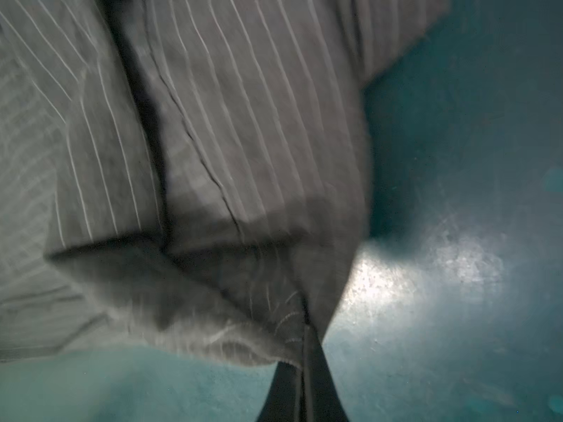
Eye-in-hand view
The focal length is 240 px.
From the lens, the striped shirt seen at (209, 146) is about 14.1 cm away.
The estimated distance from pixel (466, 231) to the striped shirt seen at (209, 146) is 14.0 cm.
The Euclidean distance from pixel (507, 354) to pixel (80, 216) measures 24.9 cm.
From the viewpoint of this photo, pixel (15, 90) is 20.0 cm away.
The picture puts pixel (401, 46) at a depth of 10.1 cm.
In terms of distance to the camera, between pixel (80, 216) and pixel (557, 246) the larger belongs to pixel (80, 216).
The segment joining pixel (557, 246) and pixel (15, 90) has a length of 36.0 cm.
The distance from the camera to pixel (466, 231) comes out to 10.6 cm.
